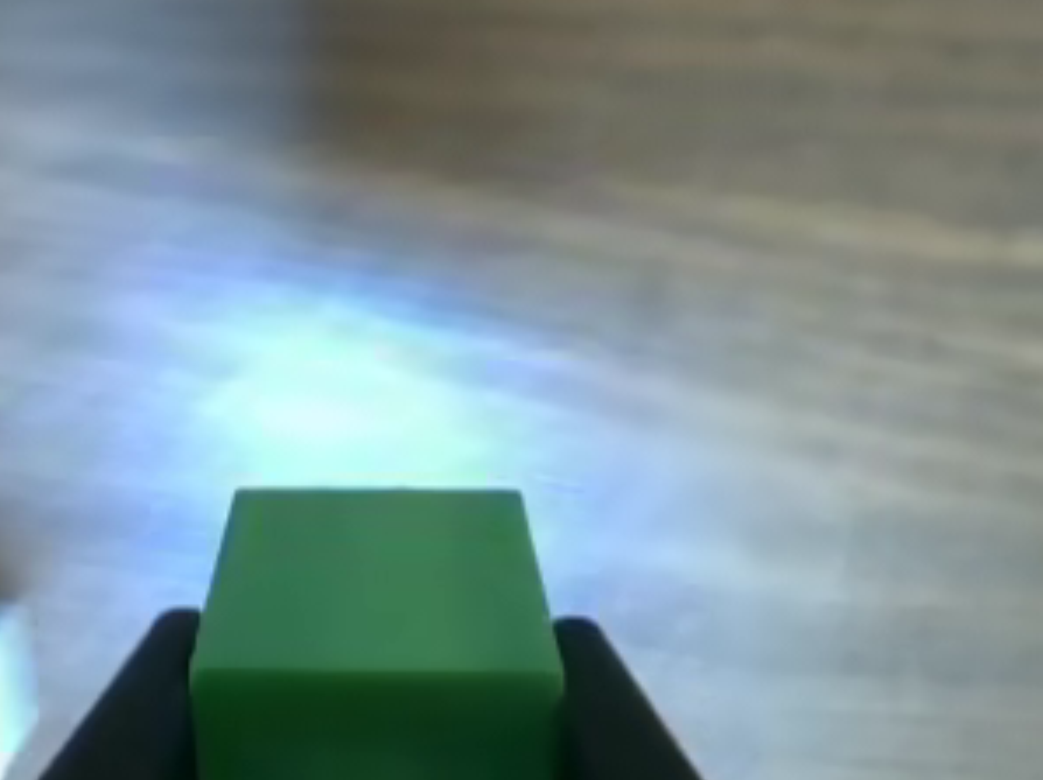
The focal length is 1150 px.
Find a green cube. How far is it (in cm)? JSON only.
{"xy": [379, 662], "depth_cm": 8.2}
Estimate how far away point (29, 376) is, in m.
0.213
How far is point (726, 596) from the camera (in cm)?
21.5
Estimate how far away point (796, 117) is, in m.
0.196
